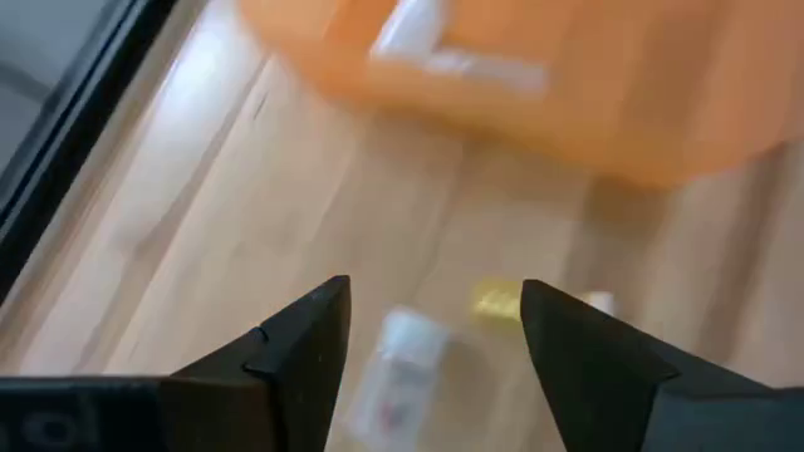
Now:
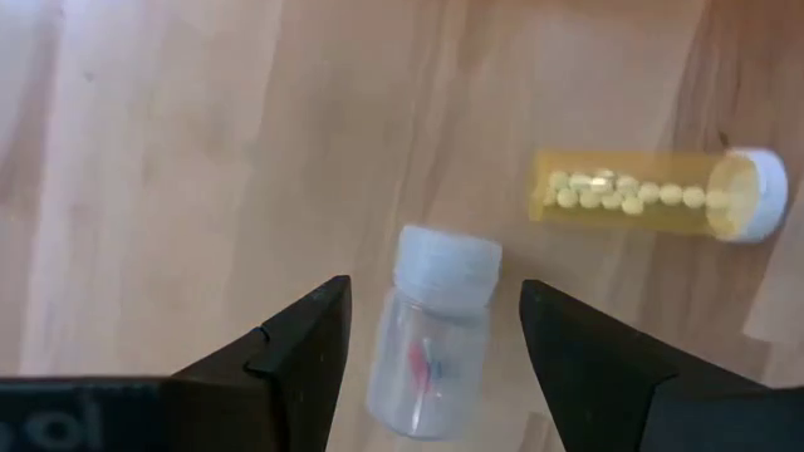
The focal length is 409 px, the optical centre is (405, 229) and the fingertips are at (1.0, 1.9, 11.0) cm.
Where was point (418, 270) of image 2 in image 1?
[394, 335]
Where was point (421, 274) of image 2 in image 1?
[395, 338]
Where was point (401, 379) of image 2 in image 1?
[367, 424]
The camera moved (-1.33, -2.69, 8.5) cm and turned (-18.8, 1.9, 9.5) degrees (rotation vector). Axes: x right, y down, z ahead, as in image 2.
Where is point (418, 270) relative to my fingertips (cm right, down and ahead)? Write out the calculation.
Same point in image 1: (394, 335)
Lens distortion: small
Without the rotation = (394, 335) rotated by (18.8, -1.9, -9.5) degrees = (387, 201)
Shift in y = 201 - 270 = -69 px
Pixels from centre = 201 - 229 = -28 px
Depth = (focal length × move down - pixels from centre × move ahead) / shift = (409 × (-2.69) - (-28) × 8.5) / (-69) = (-1100.21 - (-238)) / (-69) = -862.21 / (-69) = 12.5 cm
Right of the camera = (x - centre x) × depth / focal length = (418 - 405) × 12.5 / 409 = 0.4 cm
Down from the camera = (y - centre y) × depth / focal length = (270 - 229) × 12.5 / 409 = 1.3 cm
From the fingertips = (right, down, depth) - fingertips = (0.4, 1.3, 12.5) - (1.0, 1.9, 11.0) = (-0.6, -0.6, 1.5) cm
Is that point where the fingertips would close? no
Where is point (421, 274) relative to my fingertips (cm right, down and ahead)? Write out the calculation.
Same point in image 1: (395, 338)
Lens distortion: small
Without the rotation = (395, 338) rotated by (18.8, -1.9, -9.5) degrees = (388, 203)
Shift in y = 203 - 274 = -71 px
Pixels from centre = 203 - 229 = -26 px
Depth = (focal length × move down - pixels from centre × move ahead) / shift = (409 × (-2.69) - (-26) × 8.5) / (-71) = (-1100.21 - (-221)) / (-71) = -879.21 / (-71) = 12.4 cm
Right of the camera = (x - centre x) × depth / focal length = (421 - 405) × 12.4 / 409 = 0.5 cm
Down from the camera = (y - centre y) × depth / focal length = (274 - 229) × 12.4 / 409 = 1.4 cm
From the fingertips = (right, down, depth) - fingertips = (0.5, 1.4, 12.4) - (1.0, 1.9, 11.0) = (-0.5, -0.5, 1.4) cm
Is that point where the fingertips would close? no
